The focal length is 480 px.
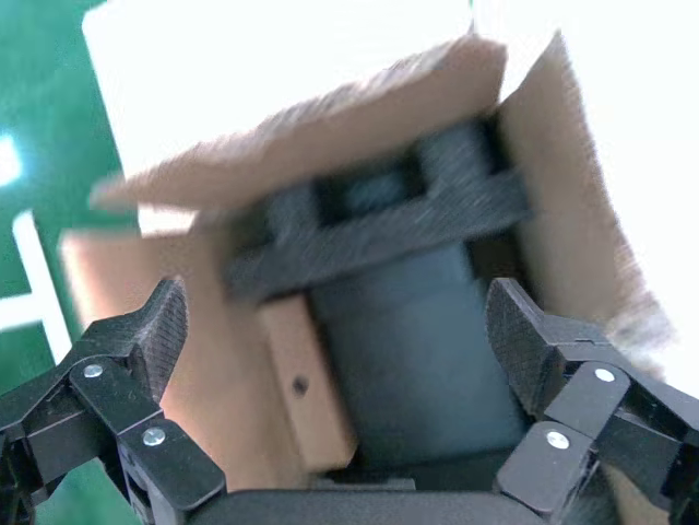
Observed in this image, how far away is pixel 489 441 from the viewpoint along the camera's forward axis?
49.0cm

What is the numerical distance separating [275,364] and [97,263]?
0.751 ft

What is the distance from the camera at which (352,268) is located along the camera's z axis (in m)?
0.41

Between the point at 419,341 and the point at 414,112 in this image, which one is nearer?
the point at 414,112

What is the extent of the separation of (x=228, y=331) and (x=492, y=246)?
0.26 meters

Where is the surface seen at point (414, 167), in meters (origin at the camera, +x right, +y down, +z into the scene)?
(0.057, -0.085, 0.437)

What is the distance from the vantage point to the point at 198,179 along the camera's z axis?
1.135 feet

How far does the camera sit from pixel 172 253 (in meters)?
0.38

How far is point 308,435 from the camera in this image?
0.49m

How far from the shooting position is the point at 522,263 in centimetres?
44.9

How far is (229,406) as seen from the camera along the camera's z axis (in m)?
0.40

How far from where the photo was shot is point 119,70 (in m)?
0.47

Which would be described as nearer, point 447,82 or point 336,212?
point 447,82

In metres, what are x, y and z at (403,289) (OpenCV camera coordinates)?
(0.051, 0.026, 0.469)

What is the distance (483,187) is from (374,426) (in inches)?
11.11

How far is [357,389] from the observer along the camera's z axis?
507 mm

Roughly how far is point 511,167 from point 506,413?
0.25 metres

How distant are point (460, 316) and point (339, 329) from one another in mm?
122

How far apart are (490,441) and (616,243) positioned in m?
0.30

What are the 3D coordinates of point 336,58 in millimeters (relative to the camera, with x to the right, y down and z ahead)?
(-12, -182, 426)
